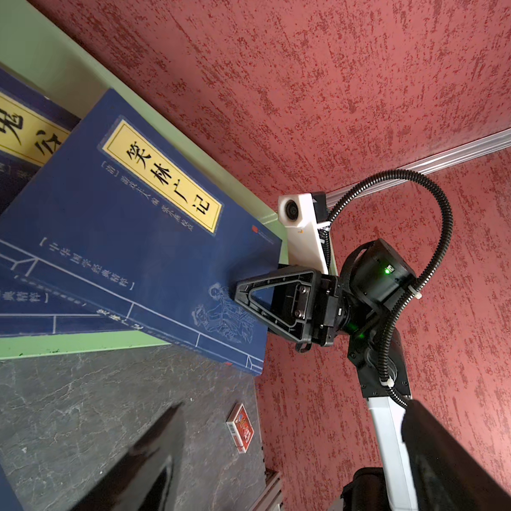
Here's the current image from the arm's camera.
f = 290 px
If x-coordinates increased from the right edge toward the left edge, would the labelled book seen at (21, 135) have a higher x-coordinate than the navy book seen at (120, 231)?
Yes
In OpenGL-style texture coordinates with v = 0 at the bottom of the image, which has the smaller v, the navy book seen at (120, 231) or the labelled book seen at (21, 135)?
The navy book
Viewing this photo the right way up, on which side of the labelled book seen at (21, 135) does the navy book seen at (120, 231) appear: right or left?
Right
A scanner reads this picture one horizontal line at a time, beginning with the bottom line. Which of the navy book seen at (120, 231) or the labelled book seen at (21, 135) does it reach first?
The navy book
